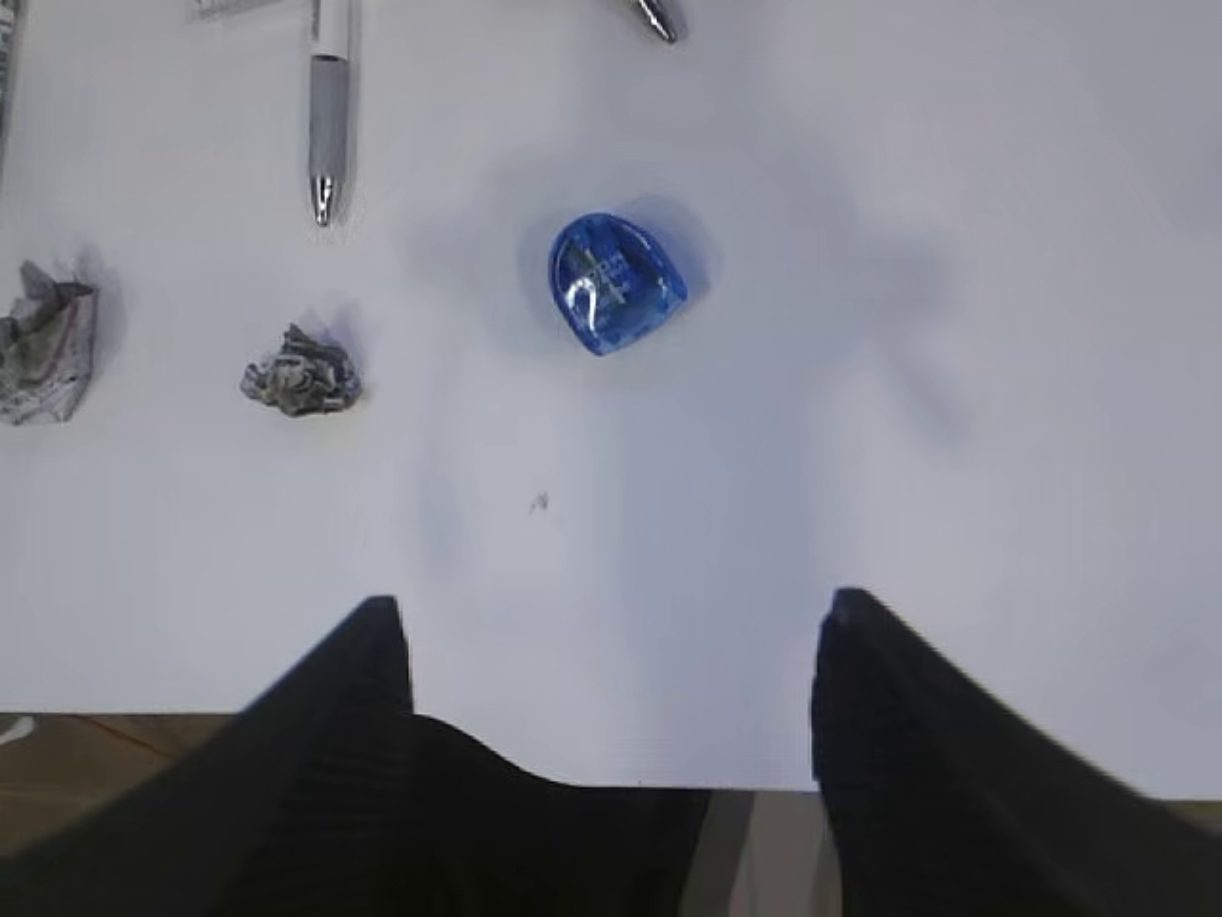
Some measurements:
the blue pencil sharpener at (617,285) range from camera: 28.5 cm
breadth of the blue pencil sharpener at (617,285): 3.6 cm
